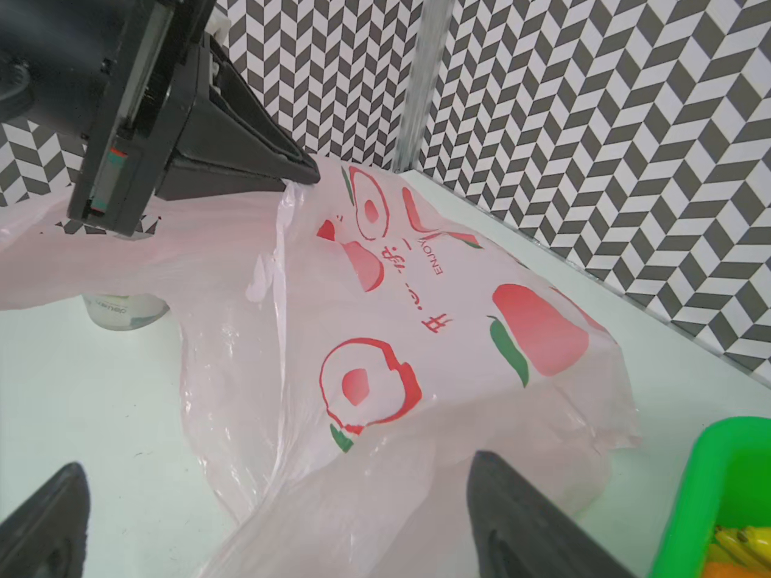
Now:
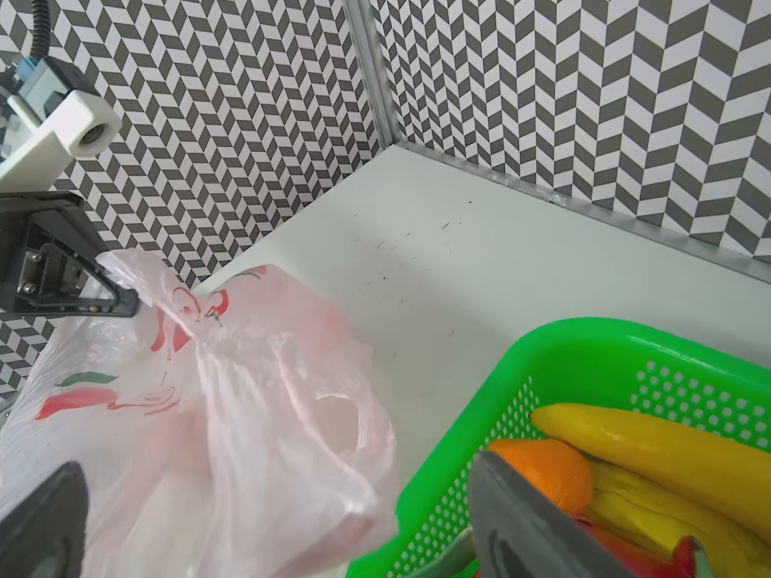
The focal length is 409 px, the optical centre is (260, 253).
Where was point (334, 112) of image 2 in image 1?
[369, 110]
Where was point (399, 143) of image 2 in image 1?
[416, 171]
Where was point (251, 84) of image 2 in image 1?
[312, 33]
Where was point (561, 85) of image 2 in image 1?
[655, 168]
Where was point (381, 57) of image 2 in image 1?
[437, 76]
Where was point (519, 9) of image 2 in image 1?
[648, 76]
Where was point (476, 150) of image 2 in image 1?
[509, 206]
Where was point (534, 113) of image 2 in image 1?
[604, 187]
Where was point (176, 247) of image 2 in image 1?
hidden
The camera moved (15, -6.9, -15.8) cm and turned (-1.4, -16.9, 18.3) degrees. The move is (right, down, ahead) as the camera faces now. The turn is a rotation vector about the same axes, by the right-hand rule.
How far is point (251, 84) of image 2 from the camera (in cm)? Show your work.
Match in image 1: (312, 33)
Lens distortion: small, but non-square pixels can throw off triangulation
Depth by eye ≈ 68.7 cm
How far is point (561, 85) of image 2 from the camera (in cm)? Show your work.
Match in image 1: (655, 168)
Lens distortion: small
Without the rotation = (655, 168) rotated by (1.4, 16.9, -18.3) degrees = (915, -85)
Parallax in x = 915 - 561 = 354 px
Pixels from centre = 915 - 260 = 655 px
Depth = (focal length * move right - pixels from centre * move ahead) / parallax = (409 * 15 - 655 * (-15.8)) / 354 = (6135 - (-10349)) / 354 = 16484 / 354 = 46.6 cm
